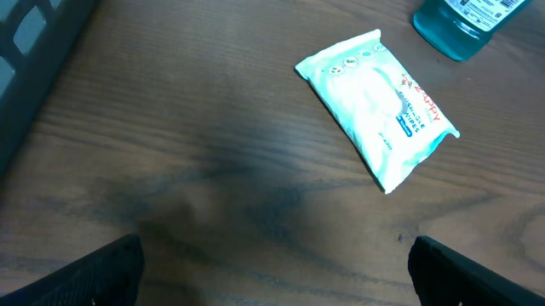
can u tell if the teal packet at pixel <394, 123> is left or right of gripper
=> Should be right.
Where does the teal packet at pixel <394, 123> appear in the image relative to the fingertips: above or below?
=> In the image, the teal packet at pixel <394, 123> is above the fingertips.
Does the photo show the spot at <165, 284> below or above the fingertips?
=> In the photo, the spot at <165, 284> is below the fingertips.
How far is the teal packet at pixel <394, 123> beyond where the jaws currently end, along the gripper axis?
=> That'd be 4.8in.
